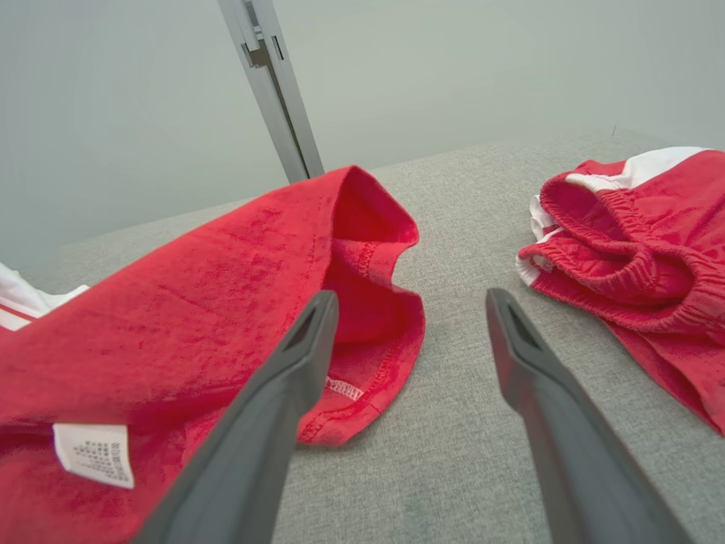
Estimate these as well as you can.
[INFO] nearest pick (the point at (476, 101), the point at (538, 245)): The point at (538, 245).
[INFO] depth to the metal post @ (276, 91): 660 millimeters.
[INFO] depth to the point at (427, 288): 241 millimeters.
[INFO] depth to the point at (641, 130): 692 millimeters.
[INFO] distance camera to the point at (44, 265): 423 millimeters.
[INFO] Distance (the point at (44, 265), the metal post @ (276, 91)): 436 millimeters.
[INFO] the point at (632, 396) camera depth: 160 millimeters.
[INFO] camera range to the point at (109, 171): 720 millimeters.
